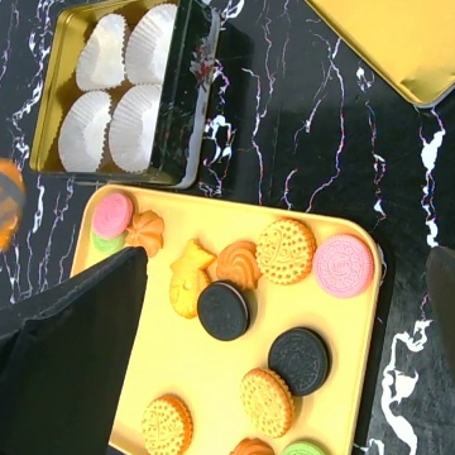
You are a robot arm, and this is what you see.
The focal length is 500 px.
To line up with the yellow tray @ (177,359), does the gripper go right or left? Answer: left
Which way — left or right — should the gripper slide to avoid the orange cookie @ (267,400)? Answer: right
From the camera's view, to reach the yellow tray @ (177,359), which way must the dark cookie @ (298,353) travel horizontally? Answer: left
